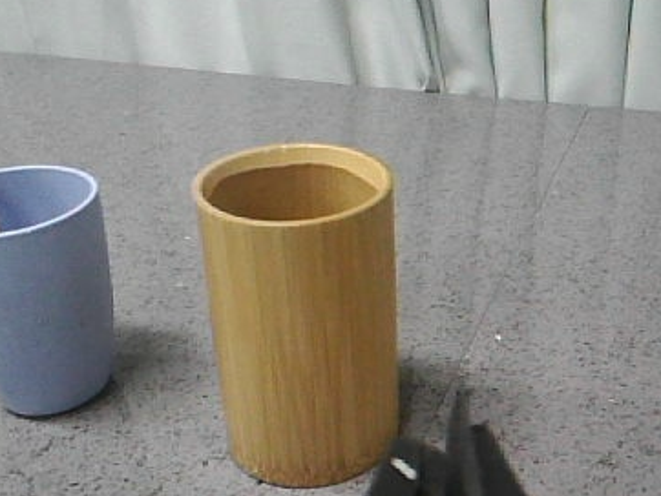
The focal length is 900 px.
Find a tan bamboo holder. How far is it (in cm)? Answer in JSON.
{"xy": [294, 420], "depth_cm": 37.4}
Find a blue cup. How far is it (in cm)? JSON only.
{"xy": [26, 287], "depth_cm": 39.4}
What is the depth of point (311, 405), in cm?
37.1
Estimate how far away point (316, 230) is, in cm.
33.6
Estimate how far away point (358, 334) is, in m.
0.365
